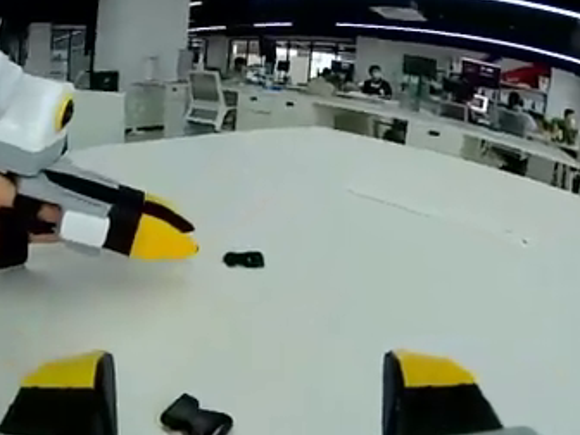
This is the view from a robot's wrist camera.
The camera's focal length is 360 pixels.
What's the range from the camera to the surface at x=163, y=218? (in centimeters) About 27.9 centimeters.
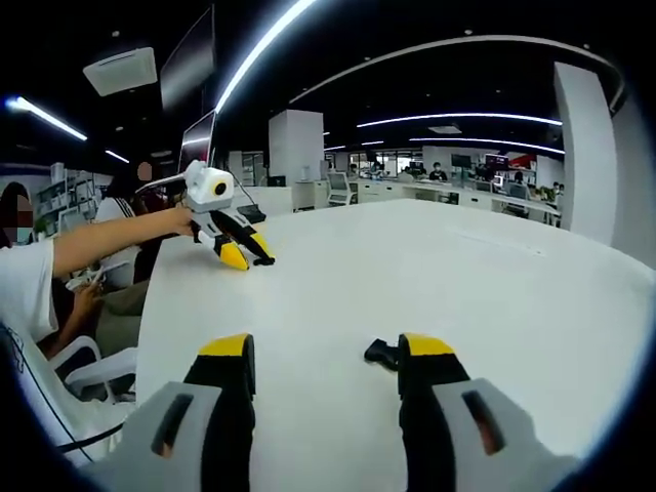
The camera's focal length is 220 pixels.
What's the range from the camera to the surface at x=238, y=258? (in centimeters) About 30.6 centimeters.
